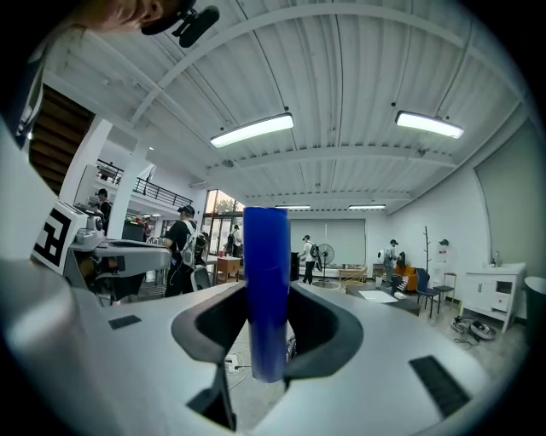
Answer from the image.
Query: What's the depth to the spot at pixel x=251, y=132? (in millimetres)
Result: 1433 millimetres
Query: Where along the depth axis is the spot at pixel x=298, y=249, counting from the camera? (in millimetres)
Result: 5182 millimetres
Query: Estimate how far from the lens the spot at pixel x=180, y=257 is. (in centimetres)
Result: 129.3 centimetres
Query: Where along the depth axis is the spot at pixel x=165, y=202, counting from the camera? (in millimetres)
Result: 6291 millimetres
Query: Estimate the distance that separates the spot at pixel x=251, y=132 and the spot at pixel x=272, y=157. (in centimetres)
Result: 87.1 centimetres
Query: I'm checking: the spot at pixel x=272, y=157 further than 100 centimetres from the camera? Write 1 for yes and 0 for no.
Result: 1
